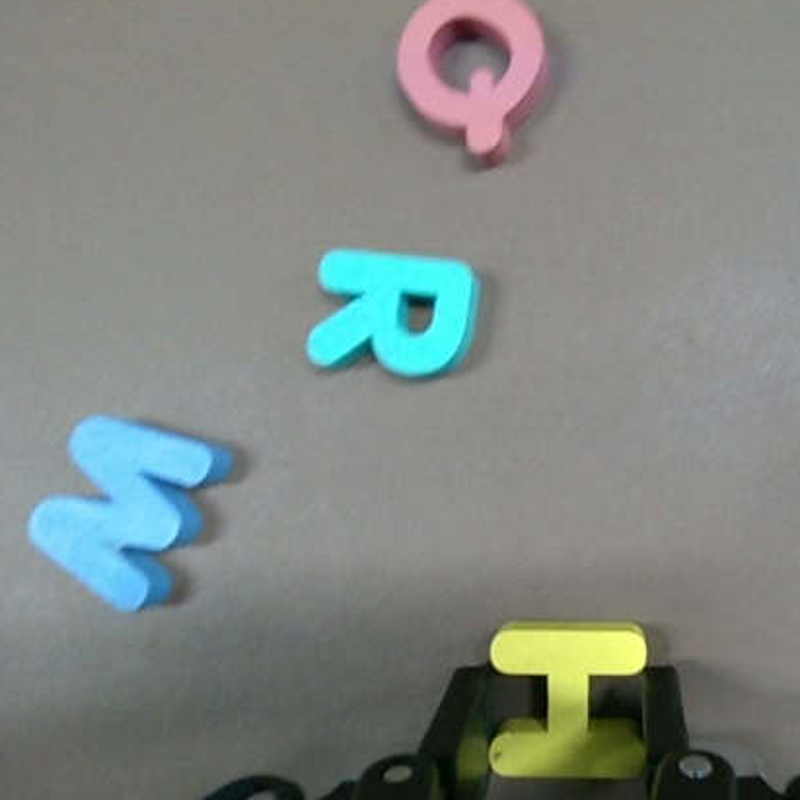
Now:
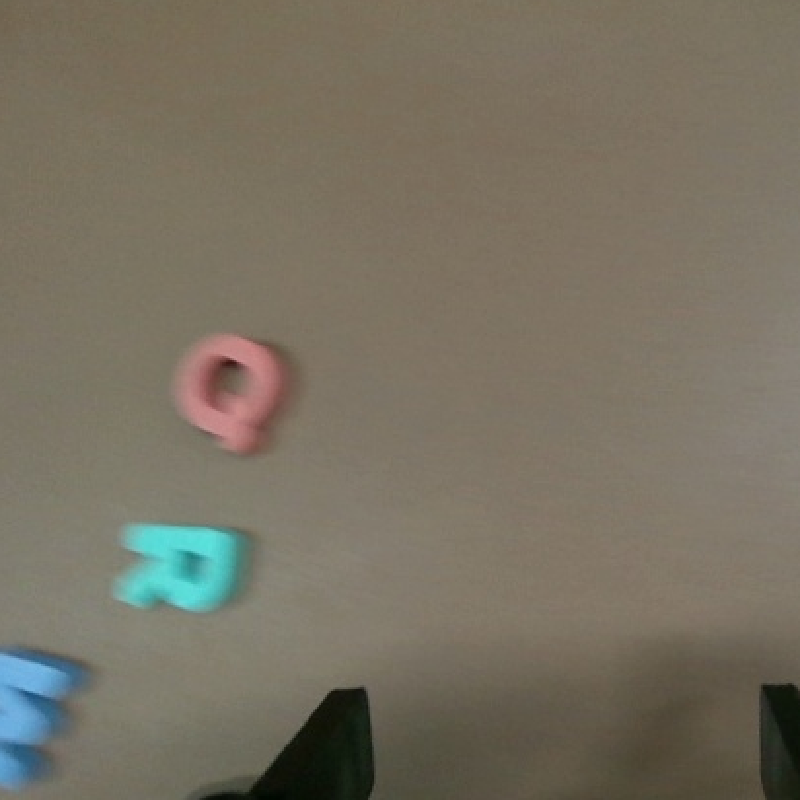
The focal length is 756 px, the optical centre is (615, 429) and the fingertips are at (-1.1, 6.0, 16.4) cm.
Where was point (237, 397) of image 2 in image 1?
[487, 79]
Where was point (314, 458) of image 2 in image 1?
[579, 180]
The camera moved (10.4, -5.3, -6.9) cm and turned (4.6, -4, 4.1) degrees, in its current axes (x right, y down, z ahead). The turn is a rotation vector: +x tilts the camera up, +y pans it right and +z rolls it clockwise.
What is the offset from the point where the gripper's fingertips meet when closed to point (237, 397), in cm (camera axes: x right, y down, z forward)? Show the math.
In image 1: (487, 79)
Lens distortion: small
Without the rotation = (487, 79) rotated by (-4.6, 4, -4.1) degrees = (523, 161)
Parallax in x = 523 - 237 = 286 px
Pixels from centre = 523 - 615 = -92 px
Depth = (focal length · move right - pixels from centre · move ahead) / parallax = (756 · 10.4 - (-92) · (-6.9)) / 286 = (7862.4 - 634.8) / 286 = 7227.6 / 286 = 25.3 cm
Right of the camera = (x - centre x) · depth / focal length = (237 - 615) · 25.3 / 756 = -12.7 cm
Down from the camera = (y - centre y) · depth / focal length = (397 - 429) · 25.3 / 756 = -1.1 cm
Offset = (right, down, depth) - fingertips = (-12.7, -1.1, 25.3) - (-1.1, 6.0, 16.4) = (-11.6, -7.1, 8.9) cm
Would closing now pinch that exact spot? no
